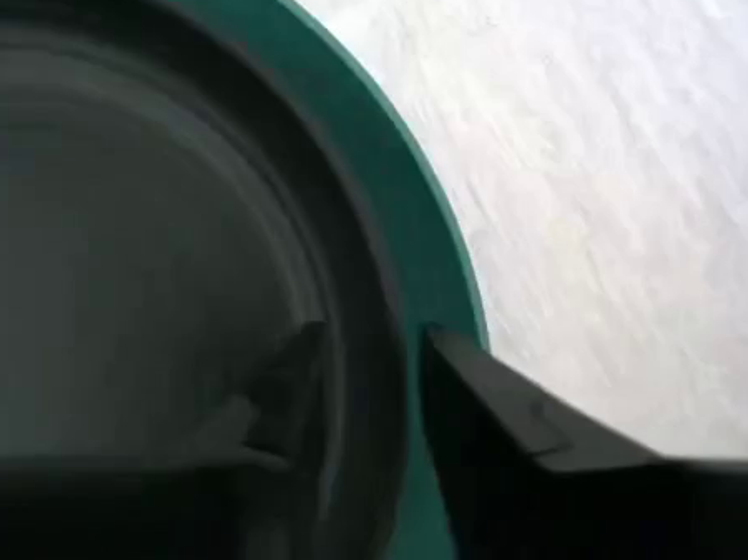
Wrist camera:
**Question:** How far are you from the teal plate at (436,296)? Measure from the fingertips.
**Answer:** roughly 36 millimeters

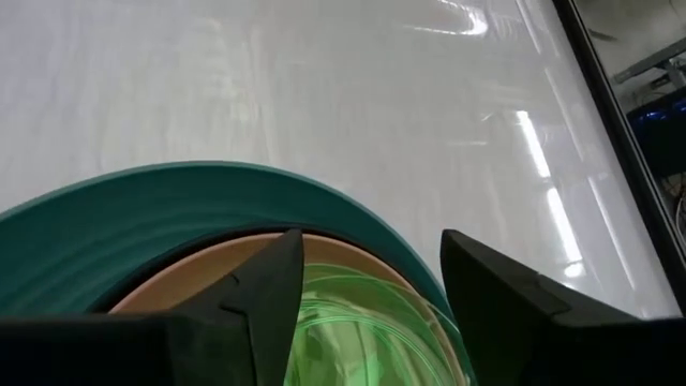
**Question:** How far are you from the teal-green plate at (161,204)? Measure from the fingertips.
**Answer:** roughly 104 millimeters

